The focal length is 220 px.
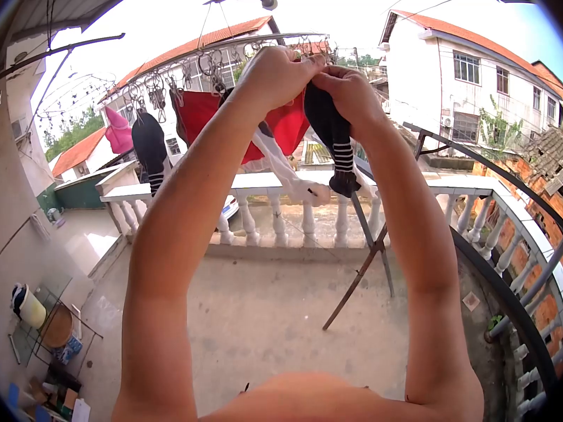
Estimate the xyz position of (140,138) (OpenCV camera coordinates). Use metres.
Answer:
(-0.214, -0.111, 0.264)

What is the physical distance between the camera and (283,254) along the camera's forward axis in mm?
1907

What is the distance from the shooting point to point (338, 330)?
1.32m

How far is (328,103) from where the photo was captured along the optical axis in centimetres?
24.4

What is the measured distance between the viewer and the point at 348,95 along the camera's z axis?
8.32 inches

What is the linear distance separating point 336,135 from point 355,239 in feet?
5.34

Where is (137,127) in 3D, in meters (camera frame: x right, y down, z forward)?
(-0.219, -0.129, 0.259)

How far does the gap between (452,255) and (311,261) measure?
5.621 feet

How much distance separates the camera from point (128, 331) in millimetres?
151

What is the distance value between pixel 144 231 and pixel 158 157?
0.15 meters

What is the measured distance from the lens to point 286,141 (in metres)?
0.50

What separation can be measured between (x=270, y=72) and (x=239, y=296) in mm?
1717

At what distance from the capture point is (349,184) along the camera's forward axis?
307mm

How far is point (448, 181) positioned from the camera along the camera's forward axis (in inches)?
49.45

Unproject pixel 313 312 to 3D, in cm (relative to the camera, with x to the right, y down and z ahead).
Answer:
(24.5, 75.6, 147.9)

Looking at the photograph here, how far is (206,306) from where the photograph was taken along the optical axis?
156.4cm
